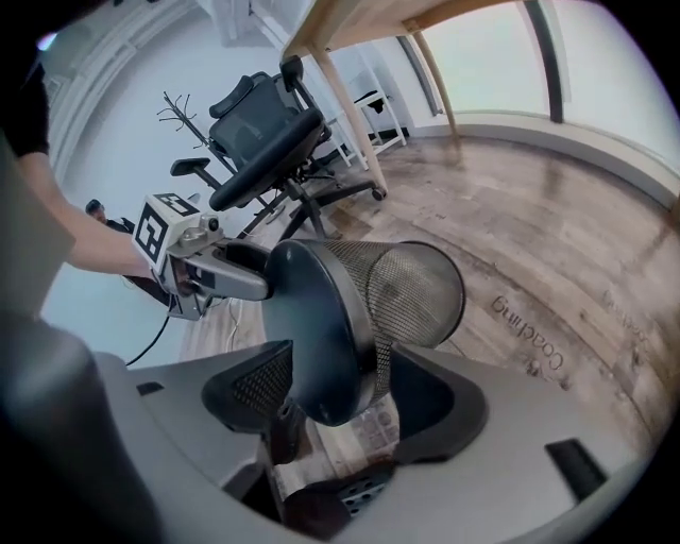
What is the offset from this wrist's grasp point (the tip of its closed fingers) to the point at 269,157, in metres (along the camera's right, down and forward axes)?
(-0.206, -0.384, 0.299)

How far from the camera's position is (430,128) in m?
0.84

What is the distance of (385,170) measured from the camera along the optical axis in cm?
91.2

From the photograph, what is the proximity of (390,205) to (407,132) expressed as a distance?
1.00 meters

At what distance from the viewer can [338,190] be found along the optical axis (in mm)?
737

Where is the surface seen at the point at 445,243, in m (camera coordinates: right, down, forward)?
(0.310, -0.072, 0.423)

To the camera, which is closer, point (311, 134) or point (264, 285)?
point (264, 285)

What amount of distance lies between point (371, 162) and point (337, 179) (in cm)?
72.9

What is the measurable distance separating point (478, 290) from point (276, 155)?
2.141ft

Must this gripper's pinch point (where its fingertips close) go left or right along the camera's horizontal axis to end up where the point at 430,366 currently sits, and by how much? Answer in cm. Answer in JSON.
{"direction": "right", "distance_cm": 4.5}

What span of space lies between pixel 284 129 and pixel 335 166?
1.38 m

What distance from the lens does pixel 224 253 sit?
195 mm

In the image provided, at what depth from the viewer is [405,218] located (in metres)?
0.58

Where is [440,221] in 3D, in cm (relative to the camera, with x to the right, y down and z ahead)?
(33.3, -15.6, 47.6)

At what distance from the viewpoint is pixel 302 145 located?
17.06 inches

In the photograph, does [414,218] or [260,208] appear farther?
[260,208]

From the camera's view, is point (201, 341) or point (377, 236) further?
point (201, 341)

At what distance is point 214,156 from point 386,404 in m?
2.28

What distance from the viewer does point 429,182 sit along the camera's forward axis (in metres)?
0.62

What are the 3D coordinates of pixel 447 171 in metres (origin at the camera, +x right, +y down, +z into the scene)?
(0.491, -0.442, 0.592)

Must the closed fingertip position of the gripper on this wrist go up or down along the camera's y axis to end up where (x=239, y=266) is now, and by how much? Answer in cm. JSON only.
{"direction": "up", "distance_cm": 5.5}

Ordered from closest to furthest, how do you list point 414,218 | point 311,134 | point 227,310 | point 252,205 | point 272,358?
point 272,358 → point 311,134 → point 414,218 → point 227,310 → point 252,205

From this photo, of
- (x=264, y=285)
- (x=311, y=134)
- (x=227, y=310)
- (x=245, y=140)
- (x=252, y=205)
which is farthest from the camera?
(x=252, y=205)

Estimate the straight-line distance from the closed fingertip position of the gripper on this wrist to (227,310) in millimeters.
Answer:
1224

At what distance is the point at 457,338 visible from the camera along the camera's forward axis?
285 mm

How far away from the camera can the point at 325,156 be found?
1.58m

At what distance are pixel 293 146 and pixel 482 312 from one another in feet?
2.16
